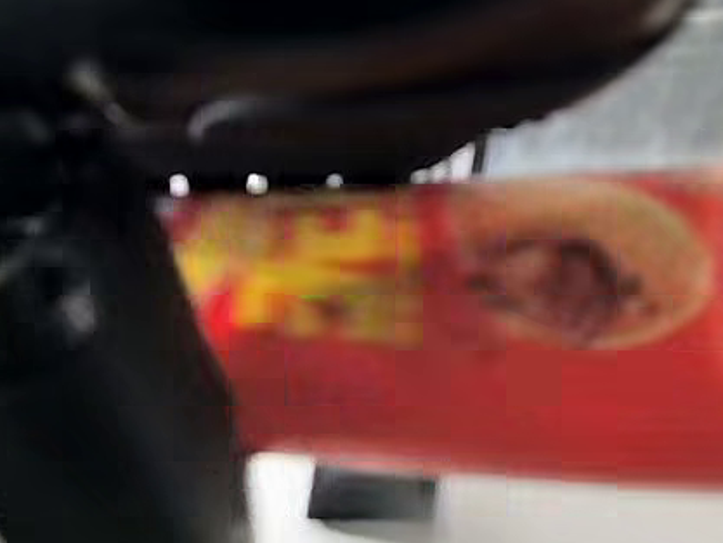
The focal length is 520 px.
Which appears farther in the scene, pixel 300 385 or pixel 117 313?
pixel 300 385

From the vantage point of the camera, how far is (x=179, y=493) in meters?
0.067

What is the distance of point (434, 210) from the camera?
0.105 meters

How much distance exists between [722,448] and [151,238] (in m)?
0.099

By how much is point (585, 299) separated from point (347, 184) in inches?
1.91

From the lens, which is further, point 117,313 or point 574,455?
point 574,455

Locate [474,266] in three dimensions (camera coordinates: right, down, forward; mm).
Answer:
(20, -1, 99)

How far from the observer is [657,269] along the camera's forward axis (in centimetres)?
9.8

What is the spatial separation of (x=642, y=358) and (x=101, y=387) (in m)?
0.087

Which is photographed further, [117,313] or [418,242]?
[418,242]

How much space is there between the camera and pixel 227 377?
0.310ft

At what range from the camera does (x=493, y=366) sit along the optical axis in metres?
0.097

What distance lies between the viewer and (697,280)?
0.322 ft

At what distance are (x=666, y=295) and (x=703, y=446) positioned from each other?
0.086ft

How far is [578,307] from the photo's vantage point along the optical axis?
98 millimetres

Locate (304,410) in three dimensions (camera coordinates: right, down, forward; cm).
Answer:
(-1.1, 2.6, 9.6)

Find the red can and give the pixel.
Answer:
(510, 327)

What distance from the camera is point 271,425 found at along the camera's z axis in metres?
0.097
